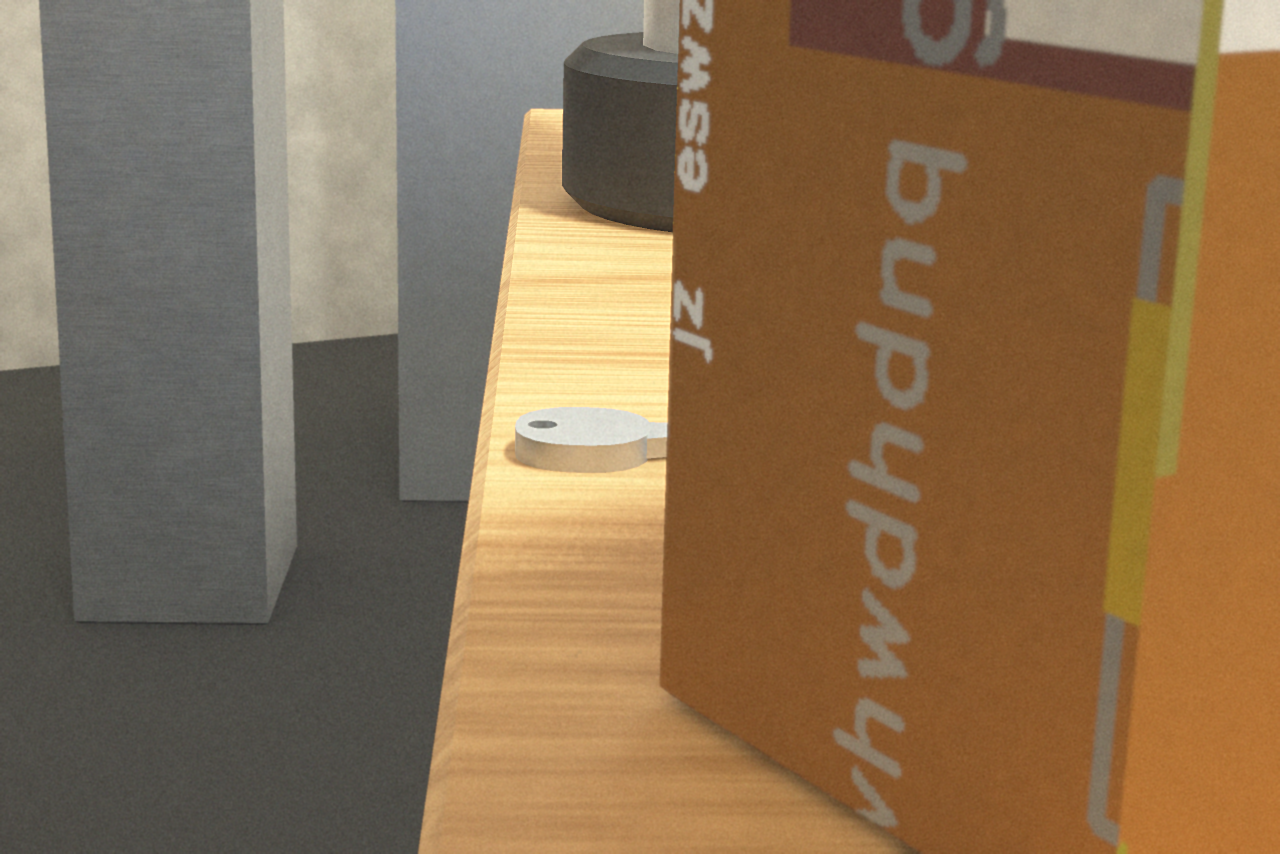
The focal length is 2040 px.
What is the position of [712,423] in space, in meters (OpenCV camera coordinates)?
(0.007, 0.000, 0.183)

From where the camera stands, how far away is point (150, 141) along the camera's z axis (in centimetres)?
190.1

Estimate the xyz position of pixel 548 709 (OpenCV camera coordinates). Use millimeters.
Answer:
(-9, 27, 195)

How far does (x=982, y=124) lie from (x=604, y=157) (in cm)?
28.3

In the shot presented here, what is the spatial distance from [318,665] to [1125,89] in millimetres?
1863

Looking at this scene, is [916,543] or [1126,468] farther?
[916,543]

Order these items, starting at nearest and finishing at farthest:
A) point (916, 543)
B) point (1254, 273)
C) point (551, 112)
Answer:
point (1254, 273) → point (916, 543) → point (551, 112)

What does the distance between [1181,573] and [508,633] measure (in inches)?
3.43

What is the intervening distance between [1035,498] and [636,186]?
0.280 m

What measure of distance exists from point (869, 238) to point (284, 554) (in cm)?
203.9

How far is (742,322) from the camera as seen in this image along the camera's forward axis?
177 mm

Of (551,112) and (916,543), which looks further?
(551,112)

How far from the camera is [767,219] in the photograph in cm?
17.2

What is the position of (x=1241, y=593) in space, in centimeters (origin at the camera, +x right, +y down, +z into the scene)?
(4.4, 1.2, 14.8)

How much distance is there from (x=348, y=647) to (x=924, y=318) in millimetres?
1878

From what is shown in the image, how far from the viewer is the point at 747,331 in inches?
6.96

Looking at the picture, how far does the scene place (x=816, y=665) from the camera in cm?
17.5

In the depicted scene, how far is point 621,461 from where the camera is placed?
0.266 metres

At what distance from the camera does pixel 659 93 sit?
0.414m

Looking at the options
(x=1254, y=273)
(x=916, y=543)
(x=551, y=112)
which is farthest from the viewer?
(x=551, y=112)

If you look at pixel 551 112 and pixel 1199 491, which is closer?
pixel 1199 491

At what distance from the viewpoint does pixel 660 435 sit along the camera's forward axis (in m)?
0.271

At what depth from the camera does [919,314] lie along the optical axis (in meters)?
0.157
